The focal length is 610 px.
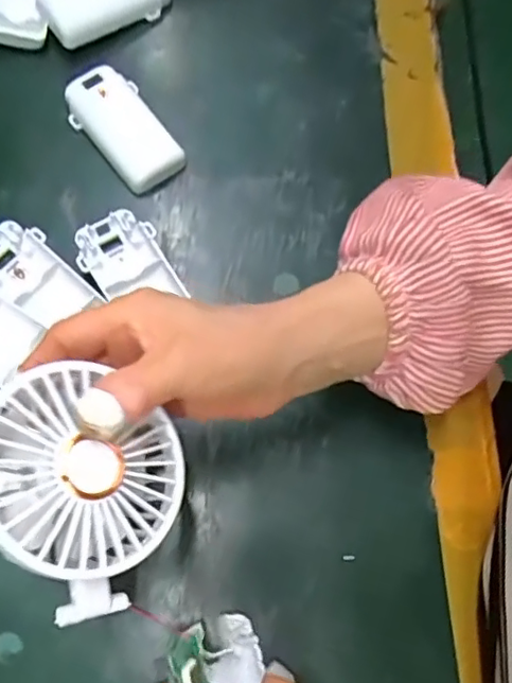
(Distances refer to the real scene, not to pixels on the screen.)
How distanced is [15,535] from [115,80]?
351 millimetres

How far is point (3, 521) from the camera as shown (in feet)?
0.687

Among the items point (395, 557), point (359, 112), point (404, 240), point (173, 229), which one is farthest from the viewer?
point (359, 112)

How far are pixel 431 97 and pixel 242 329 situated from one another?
314 mm

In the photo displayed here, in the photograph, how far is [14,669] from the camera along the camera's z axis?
30.1 centimetres

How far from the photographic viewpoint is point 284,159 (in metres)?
0.454

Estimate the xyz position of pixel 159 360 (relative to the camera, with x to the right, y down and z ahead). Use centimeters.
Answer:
(-3.9, 0.9, 24.5)

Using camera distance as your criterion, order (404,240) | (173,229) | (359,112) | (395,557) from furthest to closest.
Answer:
(359,112) > (173,229) > (395,557) > (404,240)

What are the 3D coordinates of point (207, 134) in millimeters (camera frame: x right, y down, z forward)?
(-36, -138, 457)

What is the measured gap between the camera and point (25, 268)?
0.404 m

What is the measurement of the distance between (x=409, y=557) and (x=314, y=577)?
0.058 metres

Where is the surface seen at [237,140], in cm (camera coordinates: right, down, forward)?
(-1.4, -13.4, 45.8)

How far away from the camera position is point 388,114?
1.617ft

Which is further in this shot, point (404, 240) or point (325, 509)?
point (325, 509)

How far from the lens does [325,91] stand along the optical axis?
47.9 centimetres

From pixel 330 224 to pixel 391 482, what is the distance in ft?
0.588

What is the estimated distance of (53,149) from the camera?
451 millimetres

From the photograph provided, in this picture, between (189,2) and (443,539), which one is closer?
(443,539)

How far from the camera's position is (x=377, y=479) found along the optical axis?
36.2 cm

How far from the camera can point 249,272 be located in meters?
0.415

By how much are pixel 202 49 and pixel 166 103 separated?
53mm

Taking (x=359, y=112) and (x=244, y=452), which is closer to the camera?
(x=244, y=452)

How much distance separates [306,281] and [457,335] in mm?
130
